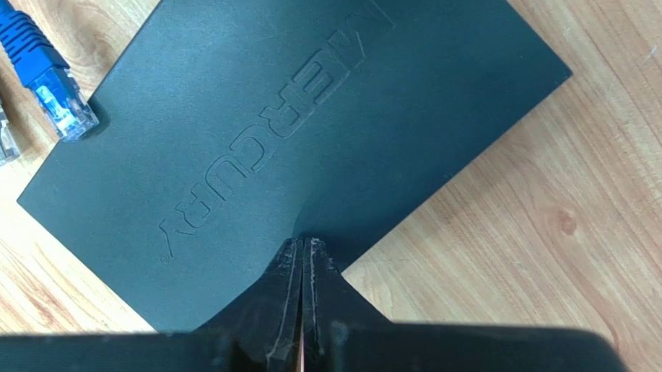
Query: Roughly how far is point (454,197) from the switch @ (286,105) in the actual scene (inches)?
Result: 2.7 in
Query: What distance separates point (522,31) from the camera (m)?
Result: 0.125 m
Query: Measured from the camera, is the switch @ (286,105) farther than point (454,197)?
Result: no
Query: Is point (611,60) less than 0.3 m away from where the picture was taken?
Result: yes
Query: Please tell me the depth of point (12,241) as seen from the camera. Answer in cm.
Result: 19.5 cm
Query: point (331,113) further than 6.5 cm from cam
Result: yes
